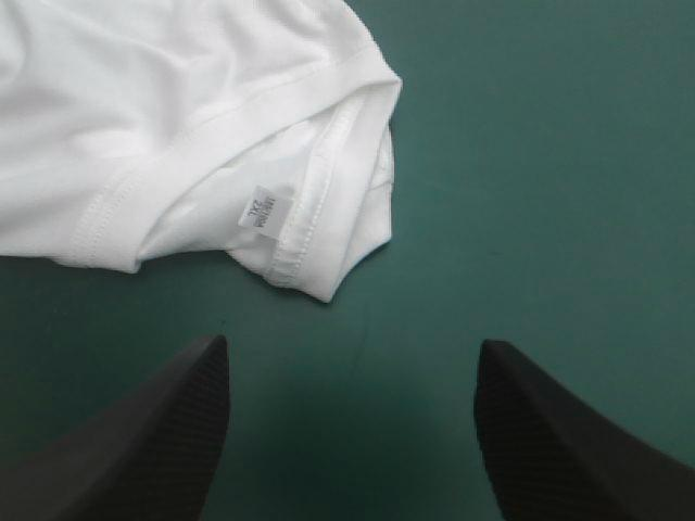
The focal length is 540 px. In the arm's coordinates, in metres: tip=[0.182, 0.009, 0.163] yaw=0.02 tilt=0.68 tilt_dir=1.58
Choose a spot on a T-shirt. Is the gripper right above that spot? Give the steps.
T-shirt: at (163, 107)
Going straight down, the gripper lands at: (345, 390)
Error right in the picture ≈ -0.080 m
Error up in the picture ≈ 0.114 m
Picture right, in the arm's axes = (cos(yaw), sin(yaw)) = (cos(0.02), sin(0.02)) = (1.000, 0.020)
Picture up, in the arm's axes = (-sin(yaw), cos(yaw)) = (-0.020, 1.000)
Move = error right × picture right + error up × picture up = -0.080 × (1.000, 0.020) + 0.114 × (-0.020, 1.000) = (-0.082, 0.112) m
Goal = tip + move = (0.182, 0.009) + (-0.082, 0.112) = (0.100, 0.121) m
Length of the move = √((-0.082)² + 0.112²) = 0.139 m
Lined up (within 0.02 m)? 0.139 ≥ 0.02, so no
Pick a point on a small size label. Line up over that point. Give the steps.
Small size label: at (253, 208)
Going straight down, the gripper lands at: (345, 390)
Error right in the picture ≈ -0.034 m
Error up in the picture ≈ 0.059 m
Picture right, in the arm's axes = (cos(yaw), sin(yaw)) = (cos(0.02), sin(0.02)) = (1.000, 0.020)
Picture up, in the arm's axes = (-sin(yaw), cos(yaw)) = (-0.020, 1.000)
Move = error right × picture right + error up × picture up = -0.034 × (1.000, 0.020) + 0.059 × (-0.020, 1.000) = (-0.035, 0.058) m
Goal = tip + move = (0.182, 0.009) + (-0.035, 0.058) = (0.147, 0.067) m
Length of the move = √((-0.035)² + 0.058²) = 0.068 m
Lined up before the move (within 0.02 m)? 0.068 ≥ 0.02, so no
